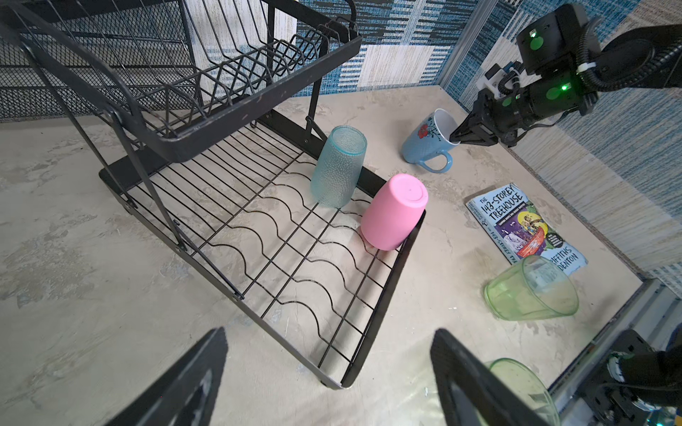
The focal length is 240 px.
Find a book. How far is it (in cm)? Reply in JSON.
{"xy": [503, 209], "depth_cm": 50.1}
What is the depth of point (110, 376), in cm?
26.2
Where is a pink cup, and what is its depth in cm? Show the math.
Location: (394, 212)
Endpoints: (372, 245), (416, 178)
Apparent size = √((416 - 372)² + (245 - 178)²) = 80 px
Actual size ≈ 12.0 cm
Depth = focal length · actual size / apparent size = 240 · 12.0 / 80 = 36.0 cm
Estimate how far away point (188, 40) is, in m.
0.429
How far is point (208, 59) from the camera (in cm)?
46.6
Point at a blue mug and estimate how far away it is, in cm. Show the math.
Location: (427, 144)
Endpoints: (417, 127), (452, 158)
Apparent size = √((452 - 417)² + (158 - 127)²) = 47 px
Actual size ≈ 9.9 cm
Depth = focal length · actual size / apparent size = 240 · 9.9 / 47 = 50.6 cm
